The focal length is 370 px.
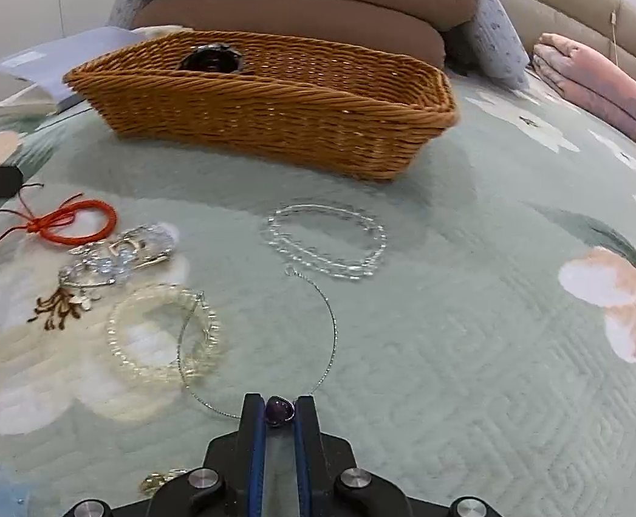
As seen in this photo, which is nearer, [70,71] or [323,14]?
[70,71]

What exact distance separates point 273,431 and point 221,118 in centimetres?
19.2

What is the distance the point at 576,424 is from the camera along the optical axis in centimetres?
12.9

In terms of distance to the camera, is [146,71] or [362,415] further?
[146,71]

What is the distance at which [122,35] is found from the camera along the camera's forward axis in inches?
17.75

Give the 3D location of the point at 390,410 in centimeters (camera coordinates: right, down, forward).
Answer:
(2.8, 5.5, 12.7)

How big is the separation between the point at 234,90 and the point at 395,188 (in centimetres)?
11.8

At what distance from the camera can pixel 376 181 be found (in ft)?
0.799

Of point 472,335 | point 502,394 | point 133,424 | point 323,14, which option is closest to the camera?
point 133,424

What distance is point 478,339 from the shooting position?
0.518 feet

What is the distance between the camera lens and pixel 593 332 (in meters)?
0.173

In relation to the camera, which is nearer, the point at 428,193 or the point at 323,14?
the point at 428,193

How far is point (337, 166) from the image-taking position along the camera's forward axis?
238 millimetres

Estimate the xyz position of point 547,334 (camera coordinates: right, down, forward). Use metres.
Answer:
(0.121, 0.035, 0.166)

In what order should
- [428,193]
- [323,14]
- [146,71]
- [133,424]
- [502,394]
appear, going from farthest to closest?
[323,14]
[428,193]
[146,71]
[502,394]
[133,424]

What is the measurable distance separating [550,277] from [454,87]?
1.475 ft

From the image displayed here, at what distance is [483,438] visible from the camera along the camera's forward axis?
4.79 inches

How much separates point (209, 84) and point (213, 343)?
0.481 feet

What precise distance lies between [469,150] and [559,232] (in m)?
0.118

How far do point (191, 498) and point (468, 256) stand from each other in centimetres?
18.4

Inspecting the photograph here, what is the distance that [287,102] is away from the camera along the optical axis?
19.5 centimetres

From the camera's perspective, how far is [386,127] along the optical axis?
196 mm

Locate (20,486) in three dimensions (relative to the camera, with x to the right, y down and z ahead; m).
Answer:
(-0.104, 0.076, 0.080)
